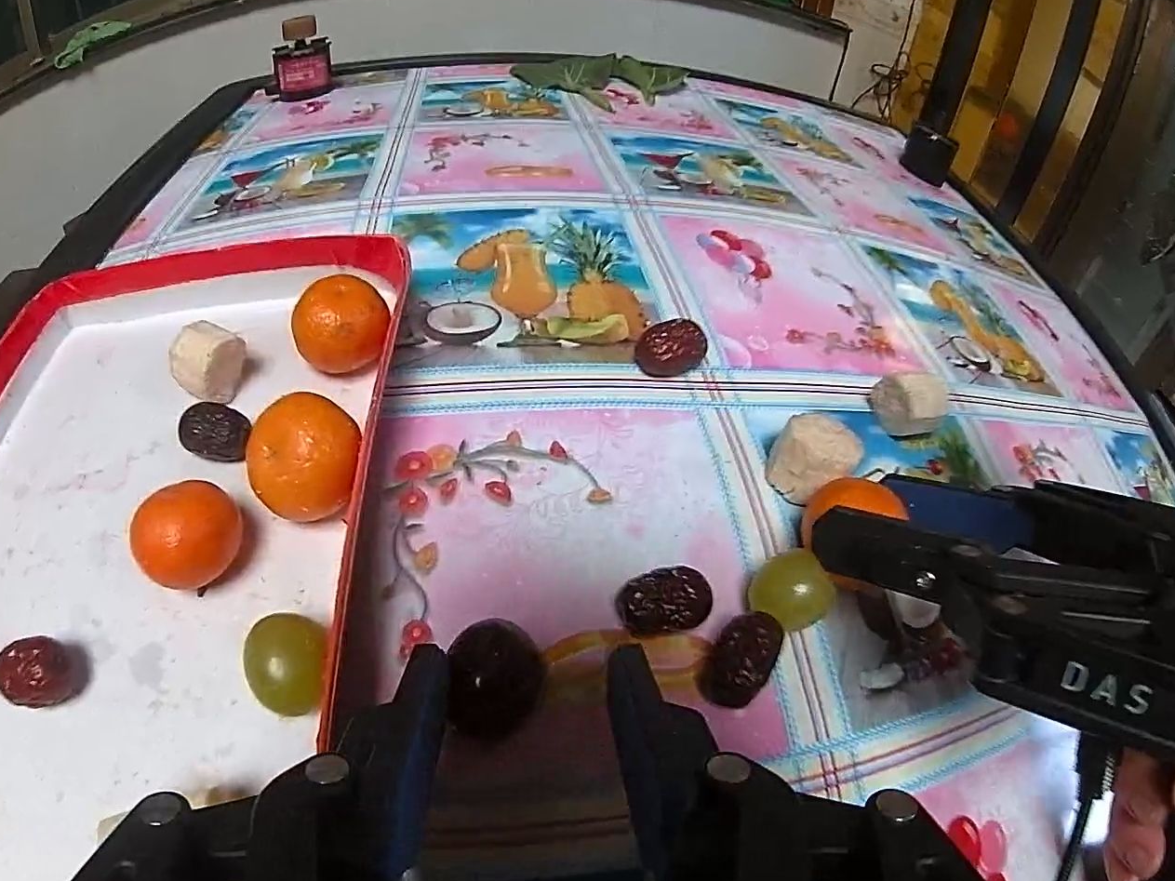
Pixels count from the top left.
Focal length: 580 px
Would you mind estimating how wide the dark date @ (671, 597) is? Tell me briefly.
About 0.018 metres across.

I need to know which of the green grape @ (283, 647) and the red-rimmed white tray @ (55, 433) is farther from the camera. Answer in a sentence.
The farther one is the red-rimmed white tray.

